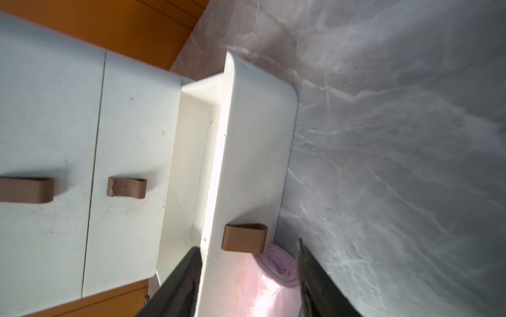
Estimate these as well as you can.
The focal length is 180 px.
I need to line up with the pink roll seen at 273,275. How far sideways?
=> 1.9 centimetres right or so.
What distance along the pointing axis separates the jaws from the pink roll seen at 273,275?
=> 2.1 centimetres or so.
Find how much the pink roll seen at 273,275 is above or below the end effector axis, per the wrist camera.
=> Moving 5.0 centimetres down aligns it.
